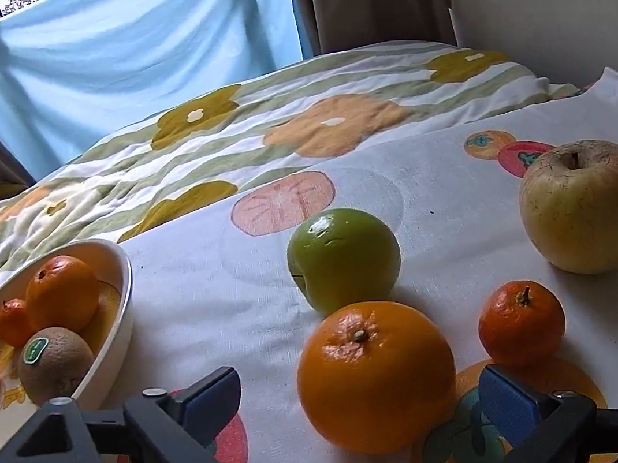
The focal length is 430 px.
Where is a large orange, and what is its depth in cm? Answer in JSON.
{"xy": [376, 377], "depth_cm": 14.3}
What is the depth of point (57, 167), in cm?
132.1
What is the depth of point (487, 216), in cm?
25.9
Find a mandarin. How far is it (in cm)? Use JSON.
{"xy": [521, 325], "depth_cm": 16.6}
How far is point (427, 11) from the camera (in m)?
1.292
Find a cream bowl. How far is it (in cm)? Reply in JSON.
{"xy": [122, 279], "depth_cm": 23.9}
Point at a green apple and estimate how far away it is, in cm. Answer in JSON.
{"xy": [344, 258], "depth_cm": 19.6}
